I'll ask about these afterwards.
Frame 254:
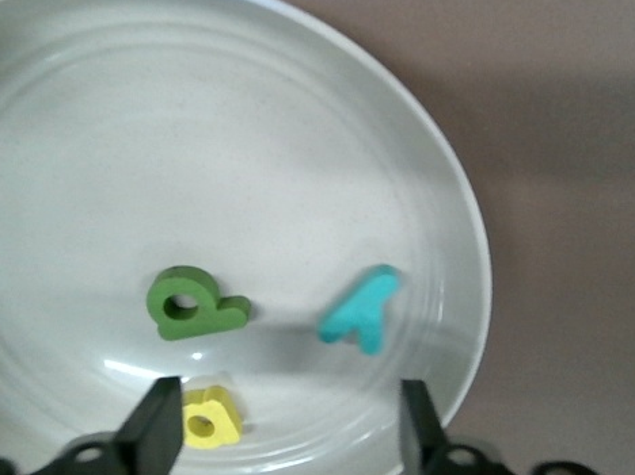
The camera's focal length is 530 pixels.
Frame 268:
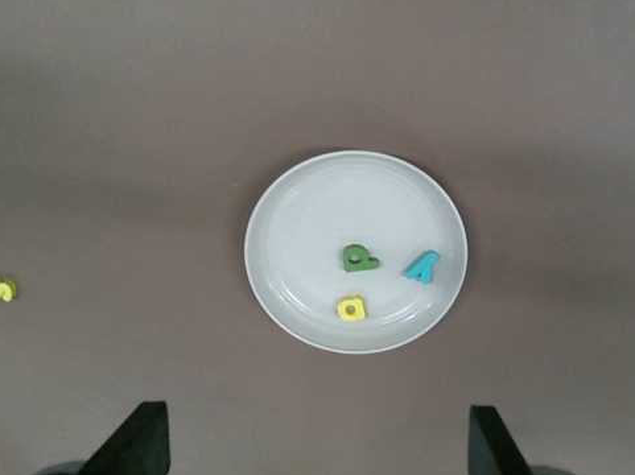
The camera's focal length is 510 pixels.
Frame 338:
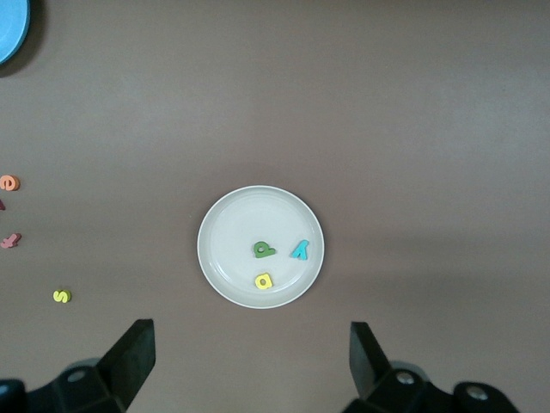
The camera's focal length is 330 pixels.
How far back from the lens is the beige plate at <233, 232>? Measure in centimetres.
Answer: 54cm.
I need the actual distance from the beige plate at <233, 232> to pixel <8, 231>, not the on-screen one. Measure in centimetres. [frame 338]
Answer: 38cm.
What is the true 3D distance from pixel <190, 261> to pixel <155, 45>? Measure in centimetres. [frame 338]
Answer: 34cm.
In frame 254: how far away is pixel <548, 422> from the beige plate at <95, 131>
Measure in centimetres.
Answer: 19cm.
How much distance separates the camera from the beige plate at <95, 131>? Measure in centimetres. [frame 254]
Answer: 16cm.
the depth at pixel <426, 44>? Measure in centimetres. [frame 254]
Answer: 15cm.
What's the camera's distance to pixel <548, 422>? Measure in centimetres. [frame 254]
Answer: 20cm.
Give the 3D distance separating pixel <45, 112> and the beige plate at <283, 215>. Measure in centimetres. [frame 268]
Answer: 23cm.
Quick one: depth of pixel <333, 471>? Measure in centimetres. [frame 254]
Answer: 20cm.
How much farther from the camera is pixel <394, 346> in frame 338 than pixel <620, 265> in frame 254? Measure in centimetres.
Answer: 38cm.
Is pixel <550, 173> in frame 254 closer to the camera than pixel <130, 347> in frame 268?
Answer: Yes.
